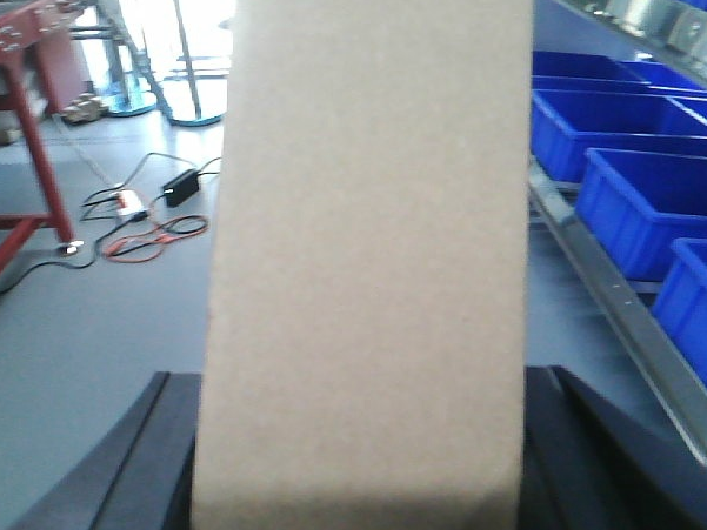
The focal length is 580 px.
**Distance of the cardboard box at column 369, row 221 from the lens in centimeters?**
8.1 cm

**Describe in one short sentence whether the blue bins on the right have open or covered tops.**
The blue bins have open tops.

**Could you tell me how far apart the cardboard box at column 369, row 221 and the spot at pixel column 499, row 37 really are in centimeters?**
3.4 cm

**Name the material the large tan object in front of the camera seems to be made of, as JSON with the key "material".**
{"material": "cardboard"}

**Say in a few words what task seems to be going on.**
Handling a cardboard box

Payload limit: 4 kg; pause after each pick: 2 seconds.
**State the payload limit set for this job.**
4 kg

